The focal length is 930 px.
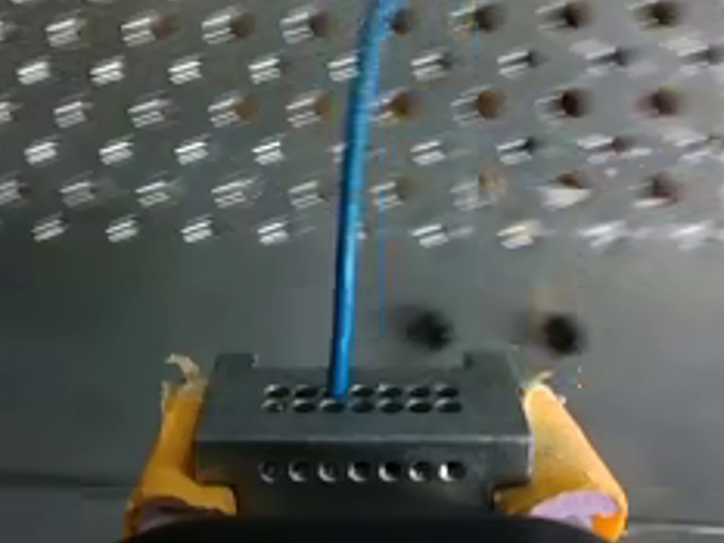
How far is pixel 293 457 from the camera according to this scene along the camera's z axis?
0.118 m

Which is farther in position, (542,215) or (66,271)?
(66,271)

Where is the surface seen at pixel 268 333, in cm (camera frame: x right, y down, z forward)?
(-2.4, 1.6, 23.5)

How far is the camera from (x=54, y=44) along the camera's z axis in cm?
23.4

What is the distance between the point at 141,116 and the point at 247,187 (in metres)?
0.032

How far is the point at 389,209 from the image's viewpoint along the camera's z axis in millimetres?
226

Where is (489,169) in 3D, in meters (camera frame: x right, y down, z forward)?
(0.030, -0.024, 0.222)

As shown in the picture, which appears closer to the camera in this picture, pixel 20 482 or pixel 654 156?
pixel 654 156

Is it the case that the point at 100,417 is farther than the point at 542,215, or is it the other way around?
the point at 100,417

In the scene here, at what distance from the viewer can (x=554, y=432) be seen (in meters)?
0.128

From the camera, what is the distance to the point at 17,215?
0.242 meters

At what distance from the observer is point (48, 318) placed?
24.4 centimetres

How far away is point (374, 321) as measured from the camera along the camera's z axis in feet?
0.756

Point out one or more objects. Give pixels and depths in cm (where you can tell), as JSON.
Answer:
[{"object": "blue cable", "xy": [362, 153]}, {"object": "grey connector block", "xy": [368, 420], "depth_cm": 12.1}]

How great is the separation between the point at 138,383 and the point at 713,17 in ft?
0.537

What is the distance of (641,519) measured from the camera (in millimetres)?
226

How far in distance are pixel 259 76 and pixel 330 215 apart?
1.50 inches

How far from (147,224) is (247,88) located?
0.141 ft
